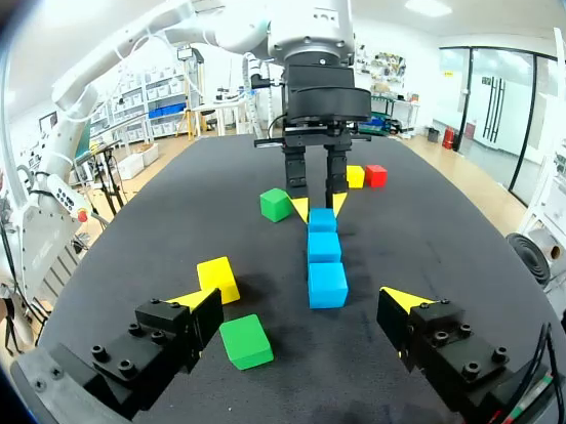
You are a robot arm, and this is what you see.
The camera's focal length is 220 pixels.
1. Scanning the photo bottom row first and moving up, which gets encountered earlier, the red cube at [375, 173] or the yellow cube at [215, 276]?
the yellow cube
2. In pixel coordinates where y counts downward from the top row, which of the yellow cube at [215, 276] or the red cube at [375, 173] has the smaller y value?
the red cube
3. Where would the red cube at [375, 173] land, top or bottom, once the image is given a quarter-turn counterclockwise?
top
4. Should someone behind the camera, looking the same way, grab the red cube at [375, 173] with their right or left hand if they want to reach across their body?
left
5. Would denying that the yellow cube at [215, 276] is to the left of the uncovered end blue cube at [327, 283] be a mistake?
yes
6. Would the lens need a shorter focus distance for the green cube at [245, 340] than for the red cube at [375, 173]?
yes
